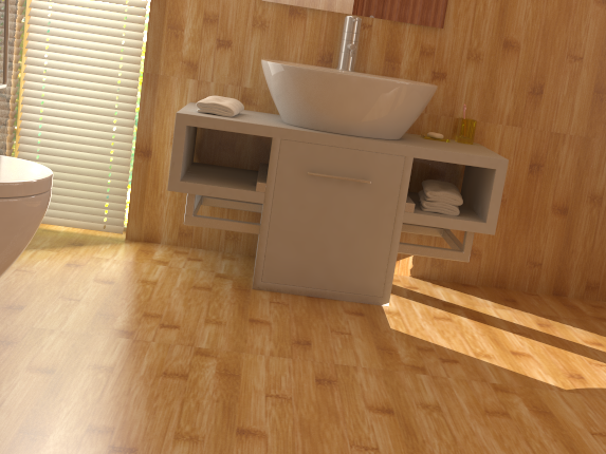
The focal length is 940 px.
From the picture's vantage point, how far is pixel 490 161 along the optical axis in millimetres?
3189

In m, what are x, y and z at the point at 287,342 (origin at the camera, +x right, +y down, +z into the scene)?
(-0.05, 0.34, 2.74)

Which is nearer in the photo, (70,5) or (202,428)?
(202,428)

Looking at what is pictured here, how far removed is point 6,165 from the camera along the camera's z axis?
2.04 metres

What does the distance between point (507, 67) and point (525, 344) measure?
3.80ft

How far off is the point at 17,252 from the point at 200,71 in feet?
5.74

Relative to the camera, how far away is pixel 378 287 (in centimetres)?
327

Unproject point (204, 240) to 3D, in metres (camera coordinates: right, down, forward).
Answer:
(-0.39, 0.05, 3.73)

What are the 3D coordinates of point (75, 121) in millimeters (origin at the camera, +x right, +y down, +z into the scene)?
(-872, -404, 3639)

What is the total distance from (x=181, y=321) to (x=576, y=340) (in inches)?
53.8

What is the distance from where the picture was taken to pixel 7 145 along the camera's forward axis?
3.54 metres

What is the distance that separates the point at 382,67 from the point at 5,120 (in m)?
1.41

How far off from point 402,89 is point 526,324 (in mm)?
945

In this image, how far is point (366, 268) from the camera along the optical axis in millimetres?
3255

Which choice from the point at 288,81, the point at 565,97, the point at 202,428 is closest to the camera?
the point at 202,428

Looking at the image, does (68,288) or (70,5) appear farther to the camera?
(70,5)

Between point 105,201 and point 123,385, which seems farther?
point 105,201

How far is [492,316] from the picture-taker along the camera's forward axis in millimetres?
3352

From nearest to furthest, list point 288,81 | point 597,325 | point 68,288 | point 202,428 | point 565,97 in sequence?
point 202,428 < point 68,288 < point 288,81 < point 597,325 < point 565,97

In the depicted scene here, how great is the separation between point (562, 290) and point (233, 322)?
159 cm

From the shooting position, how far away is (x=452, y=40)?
3596 millimetres

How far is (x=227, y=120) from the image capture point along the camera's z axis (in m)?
3.14

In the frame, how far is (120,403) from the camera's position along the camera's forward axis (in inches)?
84.6
